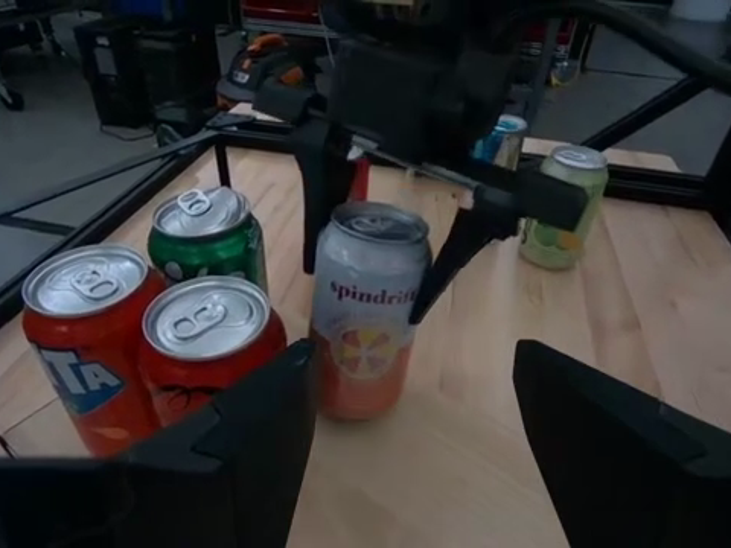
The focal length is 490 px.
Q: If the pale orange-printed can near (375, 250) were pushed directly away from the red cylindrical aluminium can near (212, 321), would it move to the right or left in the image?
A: right
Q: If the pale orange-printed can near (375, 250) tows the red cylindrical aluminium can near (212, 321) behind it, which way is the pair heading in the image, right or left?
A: right
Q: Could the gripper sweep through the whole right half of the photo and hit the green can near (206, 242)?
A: no
